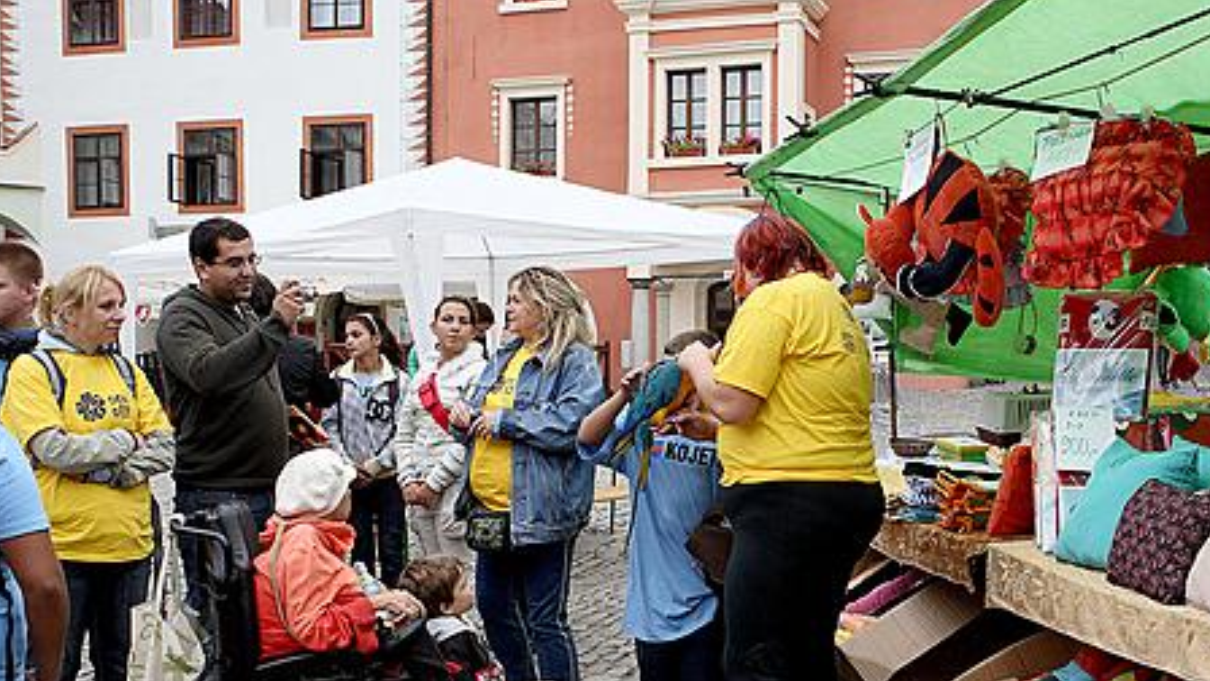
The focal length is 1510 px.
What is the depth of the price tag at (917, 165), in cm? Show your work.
Endpoints: (934, 122), (903, 200)
Physical size ≈ 28.2 cm
Size in the image = √((934 − 903)² + (200 − 122)²) = 84 px
Depth = focal length × physical size / size in the image = 1510 × 28.2 / 84 = 506.9 cm
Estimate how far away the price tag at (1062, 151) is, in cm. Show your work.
Endpoints: (1030, 180), (1094, 123)
Physical size ≈ 25.6 cm
Size in the image = √((1094 − 1030)² + (180 − 123)²) = 86 px
Depth = focal length × physical size / size in the image = 1510 × 25.6 / 86 = 449.5 cm
